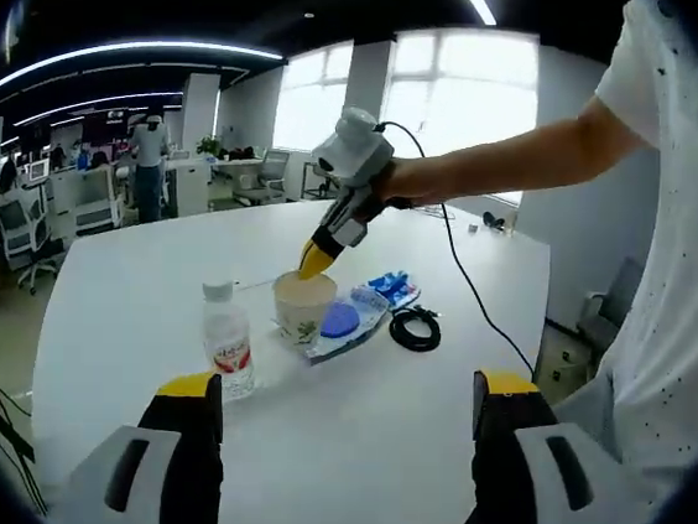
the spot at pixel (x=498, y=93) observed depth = 6 ft
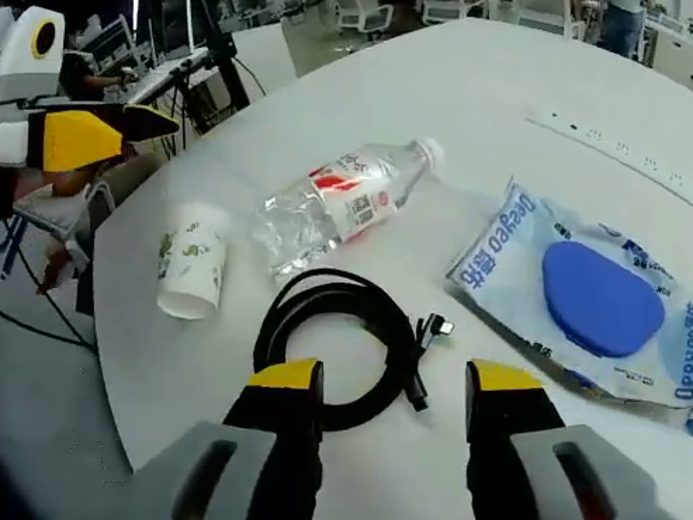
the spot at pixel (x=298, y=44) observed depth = 12 ft
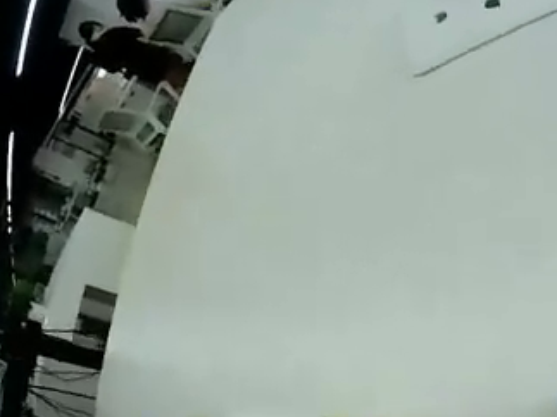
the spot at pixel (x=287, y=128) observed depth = 1 ft
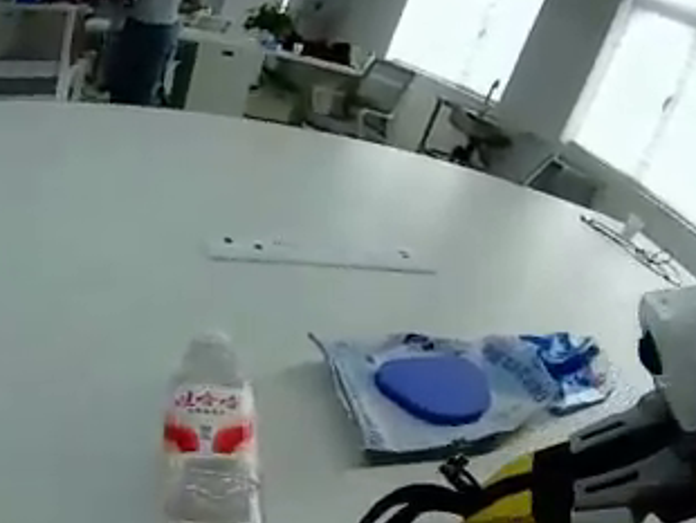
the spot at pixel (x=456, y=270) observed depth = 2 ft
